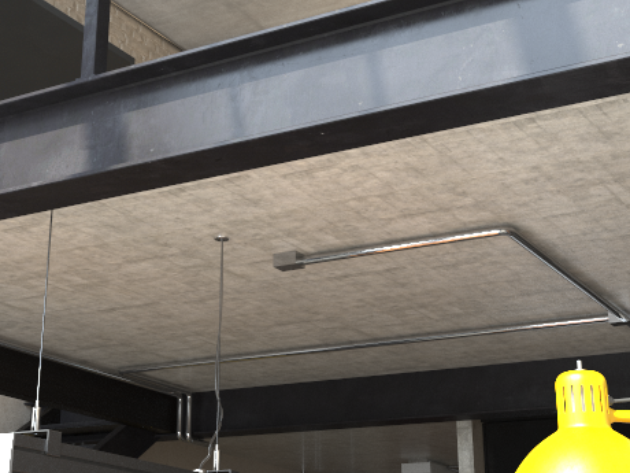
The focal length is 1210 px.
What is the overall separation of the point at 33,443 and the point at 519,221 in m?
1.59

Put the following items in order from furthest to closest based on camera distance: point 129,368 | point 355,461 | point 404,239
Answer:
1. point 355,461
2. point 129,368
3. point 404,239

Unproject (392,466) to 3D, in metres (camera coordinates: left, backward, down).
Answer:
(-0.55, -9.04, 1.67)

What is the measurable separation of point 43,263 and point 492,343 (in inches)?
79.5

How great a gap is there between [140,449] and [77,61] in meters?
2.01

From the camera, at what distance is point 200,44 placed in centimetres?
872

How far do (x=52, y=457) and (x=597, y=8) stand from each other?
1.59m

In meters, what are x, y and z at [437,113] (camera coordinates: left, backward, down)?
(-0.23, -2.30, -0.23)

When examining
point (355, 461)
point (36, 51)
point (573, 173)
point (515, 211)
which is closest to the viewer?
point (573, 173)

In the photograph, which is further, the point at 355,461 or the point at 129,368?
the point at 355,461

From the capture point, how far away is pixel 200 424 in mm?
6224

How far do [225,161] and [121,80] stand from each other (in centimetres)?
35

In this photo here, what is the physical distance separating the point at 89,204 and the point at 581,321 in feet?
6.82

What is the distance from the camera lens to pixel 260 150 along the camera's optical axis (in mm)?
2477

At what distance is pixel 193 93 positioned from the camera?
2615mm

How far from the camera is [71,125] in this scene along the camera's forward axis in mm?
2768

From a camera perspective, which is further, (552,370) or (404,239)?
(552,370)

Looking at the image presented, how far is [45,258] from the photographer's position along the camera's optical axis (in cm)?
399

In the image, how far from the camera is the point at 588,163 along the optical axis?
10.4 ft

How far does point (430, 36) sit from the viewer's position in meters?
2.36

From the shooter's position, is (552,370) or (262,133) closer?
(262,133)

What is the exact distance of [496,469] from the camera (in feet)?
21.8

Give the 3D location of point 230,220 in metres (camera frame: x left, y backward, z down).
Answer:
(0.25, -3.61, -0.05)
